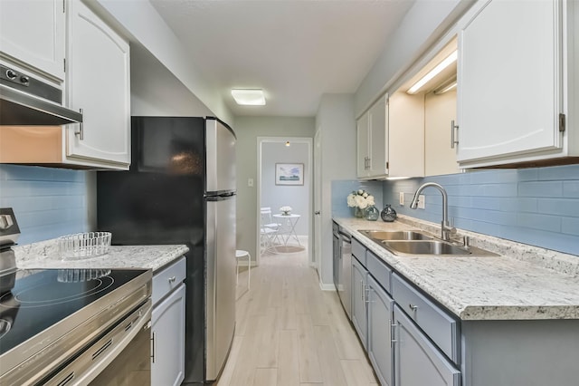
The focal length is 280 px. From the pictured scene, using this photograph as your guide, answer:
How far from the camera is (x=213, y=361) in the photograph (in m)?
1.75

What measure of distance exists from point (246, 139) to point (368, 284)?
3.29 meters

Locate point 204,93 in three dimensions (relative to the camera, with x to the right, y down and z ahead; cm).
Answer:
(-88, -104, 291)

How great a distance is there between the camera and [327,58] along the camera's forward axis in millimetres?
2533

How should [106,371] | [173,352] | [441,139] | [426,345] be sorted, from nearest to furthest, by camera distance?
[106,371]
[426,345]
[173,352]
[441,139]

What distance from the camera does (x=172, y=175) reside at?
5.53ft

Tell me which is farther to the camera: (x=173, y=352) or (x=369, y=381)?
(x=369, y=381)

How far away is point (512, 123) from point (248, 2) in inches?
64.3

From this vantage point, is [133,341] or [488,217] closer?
[133,341]

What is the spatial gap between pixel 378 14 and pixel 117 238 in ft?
7.34

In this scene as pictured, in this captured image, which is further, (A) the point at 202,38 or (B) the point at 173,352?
(A) the point at 202,38

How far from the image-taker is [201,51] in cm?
243

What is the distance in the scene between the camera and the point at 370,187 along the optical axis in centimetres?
343

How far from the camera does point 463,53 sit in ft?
4.29

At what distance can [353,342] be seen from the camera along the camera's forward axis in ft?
7.52

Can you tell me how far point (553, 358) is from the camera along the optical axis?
85 centimetres

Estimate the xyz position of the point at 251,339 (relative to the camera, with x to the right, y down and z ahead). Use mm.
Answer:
(-316, 1230, 2340)

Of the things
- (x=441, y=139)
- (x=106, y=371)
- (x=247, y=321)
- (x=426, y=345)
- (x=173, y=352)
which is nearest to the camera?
(x=106, y=371)

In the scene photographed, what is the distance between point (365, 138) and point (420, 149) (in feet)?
2.49

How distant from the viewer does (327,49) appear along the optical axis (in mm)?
2367

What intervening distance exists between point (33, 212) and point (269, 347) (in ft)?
5.89

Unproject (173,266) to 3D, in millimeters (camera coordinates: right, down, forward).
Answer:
(-632, 401, 1511)

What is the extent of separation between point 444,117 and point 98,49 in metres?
2.29
